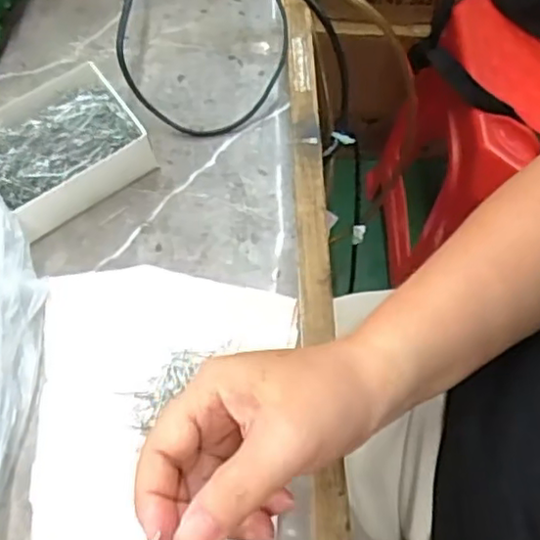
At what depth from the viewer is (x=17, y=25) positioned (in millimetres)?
495

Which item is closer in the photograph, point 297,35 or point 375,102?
point 297,35

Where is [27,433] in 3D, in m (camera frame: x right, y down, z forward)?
(-0.135, 0.091, 0.371)

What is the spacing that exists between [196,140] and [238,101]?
0.044m

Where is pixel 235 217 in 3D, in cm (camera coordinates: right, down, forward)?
(-2.3, -3.5, 42.1)

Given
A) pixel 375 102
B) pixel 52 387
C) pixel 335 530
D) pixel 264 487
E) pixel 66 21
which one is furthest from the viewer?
pixel 375 102

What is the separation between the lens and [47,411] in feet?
1.213

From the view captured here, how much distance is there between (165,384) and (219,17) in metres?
0.291

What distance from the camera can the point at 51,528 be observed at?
345 mm

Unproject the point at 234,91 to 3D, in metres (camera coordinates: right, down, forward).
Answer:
(-0.026, -0.132, 0.465)

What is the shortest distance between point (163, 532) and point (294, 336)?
6.08 inches

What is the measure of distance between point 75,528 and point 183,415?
0.118m

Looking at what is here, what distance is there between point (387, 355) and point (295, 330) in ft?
0.332

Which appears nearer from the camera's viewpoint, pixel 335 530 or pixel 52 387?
pixel 335 530

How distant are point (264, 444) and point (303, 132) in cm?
22.5

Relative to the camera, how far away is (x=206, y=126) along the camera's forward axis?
451 mm

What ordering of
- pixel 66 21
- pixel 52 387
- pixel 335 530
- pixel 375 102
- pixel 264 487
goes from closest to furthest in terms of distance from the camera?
1. pixel 264 487
2. pixel 335 530
3. pixel 52 387
4. pixel 66 21
5. pixel 375 102

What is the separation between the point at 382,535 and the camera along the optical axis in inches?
17.51

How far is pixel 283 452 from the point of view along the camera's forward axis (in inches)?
10.14

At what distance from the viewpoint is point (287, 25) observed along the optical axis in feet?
1.470

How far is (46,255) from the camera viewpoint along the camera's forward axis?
16.31 inches

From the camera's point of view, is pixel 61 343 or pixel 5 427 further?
pixel 61 343

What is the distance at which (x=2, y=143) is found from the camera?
394 mm
